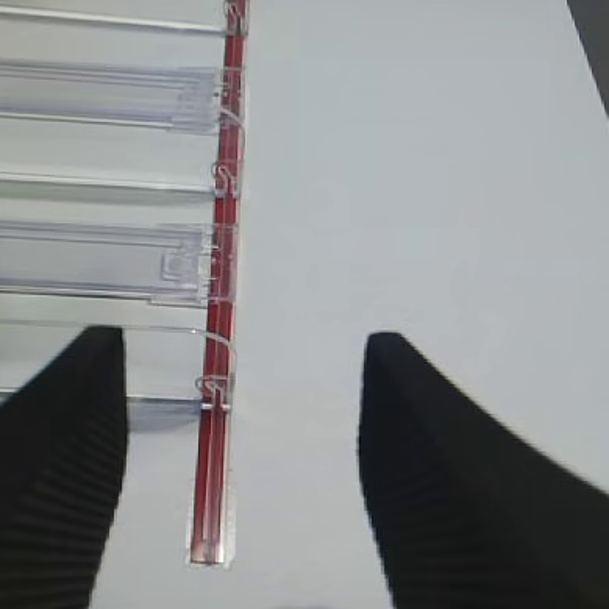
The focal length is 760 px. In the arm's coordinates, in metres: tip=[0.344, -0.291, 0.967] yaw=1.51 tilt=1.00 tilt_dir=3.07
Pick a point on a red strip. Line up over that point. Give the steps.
Red strip: at (213, 436)
Where the gripper would land: (241, 576)
Offset right in the image ≈ -0.011 m
Offset up in the image ≈ 0.048 m
Image right, in the arm's axes = (cos(yaw), sin(yaw)) = (cos(1.51), sin(1.51)) = (0.061, 0.998)
Image up, in the arm's axes = (-sin(yaw), cos(yaw)) = (-0.998, 0.061)
Move = offset right × image right + offset up × image up = -0.011 × (0.061, 0.998) + 0.048 × (-0.998, 0.061) = (-0.049, -0.008) m
New position = tip + move = (0.344, -0.291) + (-0.049, -0.008) = (0.295, -0.299) m
Distance to move = √((-0.049)² + (-0.008)²) = 0.050 m
Lined up already (within 0.02 m)? 0.050 ≥ 0.02, so no
